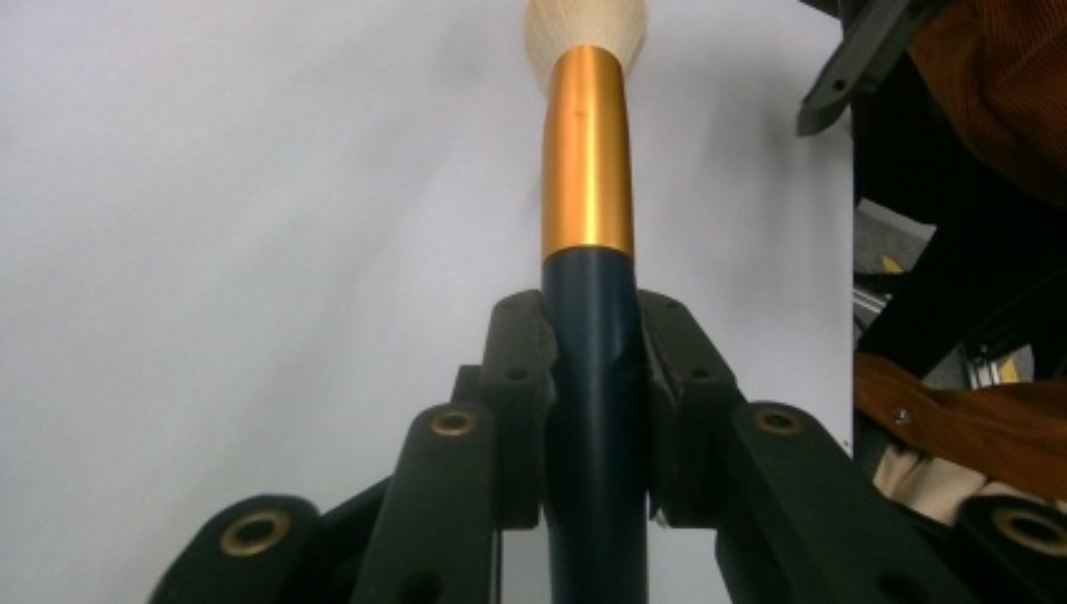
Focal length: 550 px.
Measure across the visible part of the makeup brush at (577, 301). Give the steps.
True size ≈ 1.4 cm
Edges: (543, 302), (636, 301)
Apparent size = √((636 - 543)² + (302 - 301)²) = 93 px
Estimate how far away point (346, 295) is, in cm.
17.9
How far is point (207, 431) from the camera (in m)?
0.143
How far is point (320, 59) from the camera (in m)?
0.248
